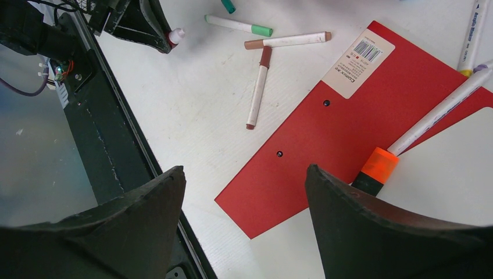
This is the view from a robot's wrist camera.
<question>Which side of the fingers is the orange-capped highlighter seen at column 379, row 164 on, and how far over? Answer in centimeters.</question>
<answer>14.4 cm right</answer>
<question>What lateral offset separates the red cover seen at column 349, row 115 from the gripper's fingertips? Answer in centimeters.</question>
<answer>12.3 cm right</answer>
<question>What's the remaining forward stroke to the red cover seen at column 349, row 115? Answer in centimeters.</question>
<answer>Roughly 13.2 cm</answer>
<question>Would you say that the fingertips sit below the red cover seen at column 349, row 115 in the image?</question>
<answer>Yes</answer>
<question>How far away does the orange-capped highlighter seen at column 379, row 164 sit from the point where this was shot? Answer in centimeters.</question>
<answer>Roughly 26.9 cm</answer>
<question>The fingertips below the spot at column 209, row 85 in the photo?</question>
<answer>Yes</answer>
